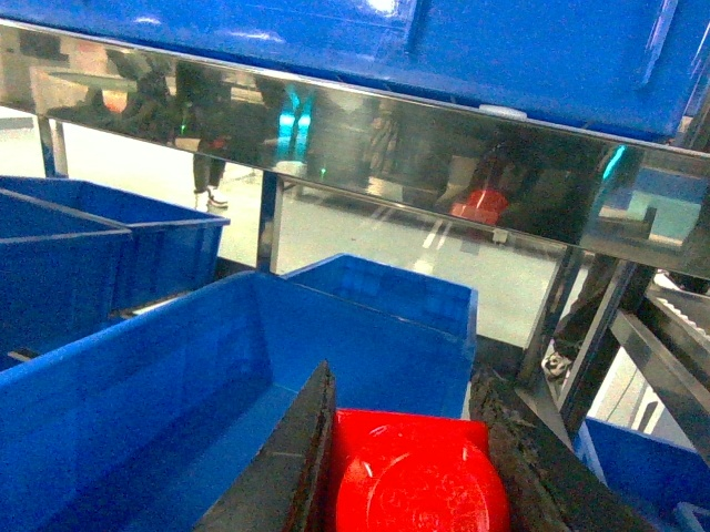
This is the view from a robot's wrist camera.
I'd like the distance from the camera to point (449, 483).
6.8 centimetres.
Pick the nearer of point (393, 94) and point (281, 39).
Point (393, 94).
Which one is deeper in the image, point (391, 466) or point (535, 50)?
Point (535, 50).
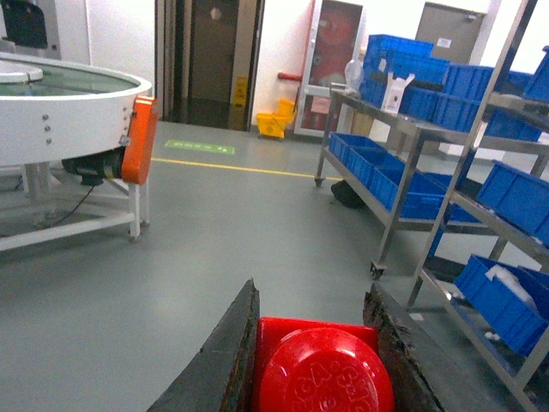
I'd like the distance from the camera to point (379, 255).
200.2 centimetres.
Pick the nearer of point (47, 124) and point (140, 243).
Point (47, 124).
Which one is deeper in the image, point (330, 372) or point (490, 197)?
Point (490, 197).
